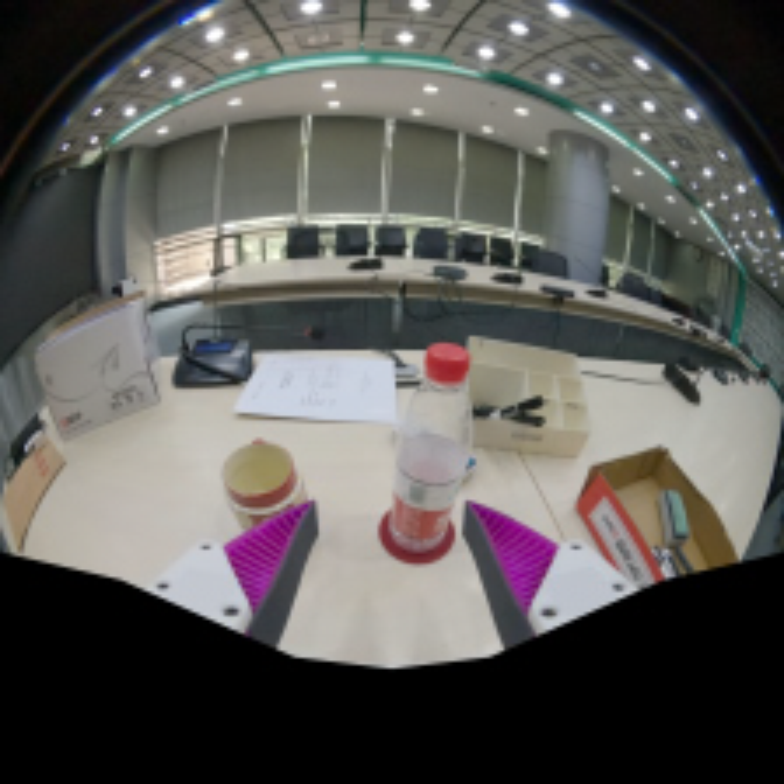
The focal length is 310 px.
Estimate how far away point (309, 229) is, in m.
3.668
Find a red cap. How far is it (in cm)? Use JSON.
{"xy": [446, 362], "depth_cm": 19.9}
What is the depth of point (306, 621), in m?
0.226
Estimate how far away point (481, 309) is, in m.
1.886
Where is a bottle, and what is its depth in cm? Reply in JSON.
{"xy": [435, 439], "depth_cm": 21.5}
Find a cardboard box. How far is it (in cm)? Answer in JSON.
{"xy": [610, 491], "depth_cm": 29.3}
